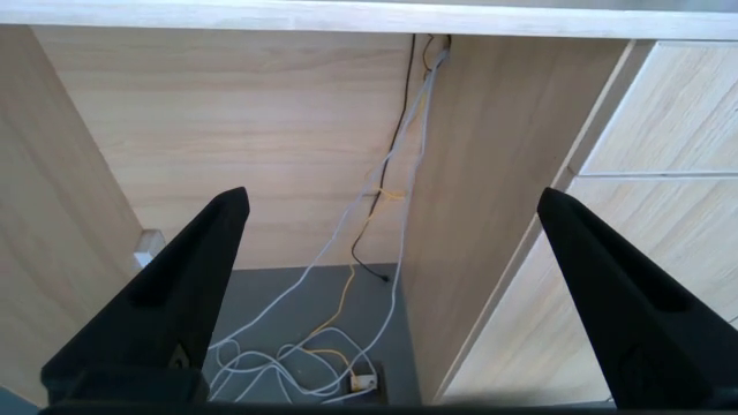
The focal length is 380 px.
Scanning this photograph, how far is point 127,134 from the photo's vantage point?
0.865m

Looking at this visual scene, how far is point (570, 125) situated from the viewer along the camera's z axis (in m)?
0.376

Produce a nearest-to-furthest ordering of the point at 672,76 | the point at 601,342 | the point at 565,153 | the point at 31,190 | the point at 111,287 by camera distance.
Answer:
the point at 601,342 → the point at 672,76 → the point at 565,153 → the point at 31,190 → the point at 111,287

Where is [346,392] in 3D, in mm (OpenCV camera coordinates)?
(-65, 467, 1045)

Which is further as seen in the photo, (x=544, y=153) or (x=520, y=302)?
(x=520, y=302)

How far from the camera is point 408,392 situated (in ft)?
3.436

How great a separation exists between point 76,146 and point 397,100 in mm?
686

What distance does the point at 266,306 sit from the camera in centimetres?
117.2

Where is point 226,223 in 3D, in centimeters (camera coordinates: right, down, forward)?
(-4.2, 0.1, 11.2)

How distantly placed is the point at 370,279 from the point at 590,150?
0.945m

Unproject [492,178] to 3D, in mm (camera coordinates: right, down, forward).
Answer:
(175, -58, 555)

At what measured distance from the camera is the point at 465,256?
2.199 feet

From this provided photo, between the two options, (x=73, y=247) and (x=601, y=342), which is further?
(x=73, y=247)

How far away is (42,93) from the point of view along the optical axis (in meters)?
0.720

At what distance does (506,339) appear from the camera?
2.069ft

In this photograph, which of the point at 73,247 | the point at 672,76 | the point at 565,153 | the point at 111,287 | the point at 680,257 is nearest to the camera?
the point at 672,76

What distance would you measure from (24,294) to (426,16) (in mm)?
815

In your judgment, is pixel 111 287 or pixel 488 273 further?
pixel 111 287

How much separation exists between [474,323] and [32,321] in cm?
77.9

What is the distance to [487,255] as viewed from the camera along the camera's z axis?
0.579 metres

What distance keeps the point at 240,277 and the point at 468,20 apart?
1143mm

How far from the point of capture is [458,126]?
693 mm

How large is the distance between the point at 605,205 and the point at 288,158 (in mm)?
722
